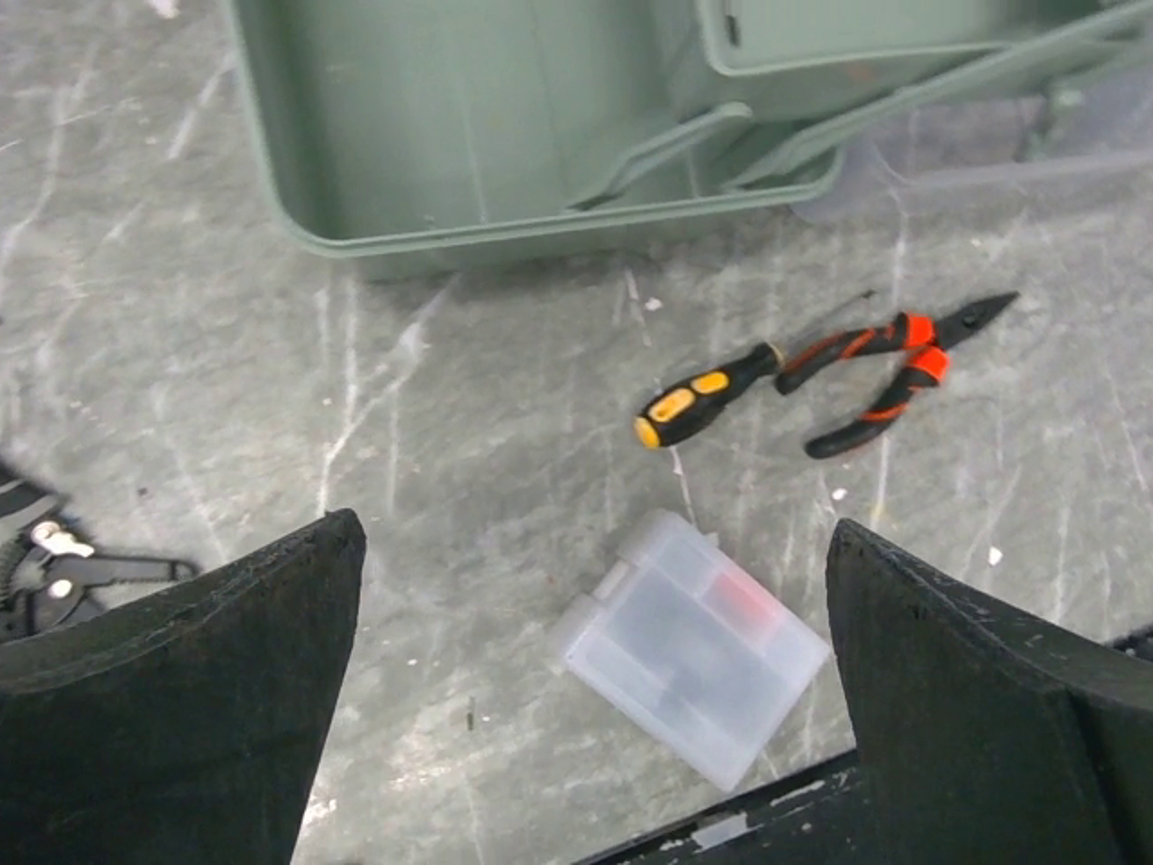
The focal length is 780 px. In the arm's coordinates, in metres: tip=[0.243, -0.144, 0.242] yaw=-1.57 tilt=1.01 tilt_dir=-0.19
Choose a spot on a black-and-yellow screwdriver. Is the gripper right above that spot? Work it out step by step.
Black-and-yellow screwdriver: at (705, 395)
Spot straight below the gripper: (479, 517)
Gap right in the picture ≈ 0.104 m
Gap up in the picture ≈ 0.059 m
Picture right, in the arm's axes = (cos(yaw), sin(yaw)) = (cos(-1.57), sin(-1.57)) = (0.001, -1.000)
Picture up, in the arm's axes = (-sin(yaw), cos(yaw)) = (1.000, 0.001)
Move = gap right × picture right + gap up × picture up = 0.104 × (0.001, -1.000) + 0.059 × (1.000, 0.001) = (0.059, -0.104) m
New position = tip + move = (0.243, -0.144) + (0.059, -0.104) = (0.302, -0.248) m
Length of the move = √(0.059² + (-0.104)²) = 0.120 m
Lined up (within 0.02 m)? 0.120 ≥ 0.02, so no
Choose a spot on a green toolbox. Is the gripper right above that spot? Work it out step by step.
Green toolbox: at (462, 200)
Spot straight below the gripper: (479, 517)
Gap right in the picture ≈ -0.013 m
Gap up in the picture ≈ 0.151 m
Picture right, in the arm's axes = (cos(yaw), sin(yaw)) = (cos(-1.57), sin(-1.57)) = (0.001, -1.000)
Picture up, in the arm's axes = (-sin(yaw), cos(yaw)) = (1.000, 0.001)
Move = gap right × picture right + gap up × picture up = -0.013 × (0.001, -1.000) + 0.151 × (1.000, 0.001) = (0.151, 0.013) m
New position = tip + move = (0.243, -0.144) + (0.151, 0.013) = (0.394, -0.131) m
Length of the move = √(0.151² + 0.013²) = 0.152 m
Lined up (within 0.02 m)? 0.152 ≥ 0.02, so no
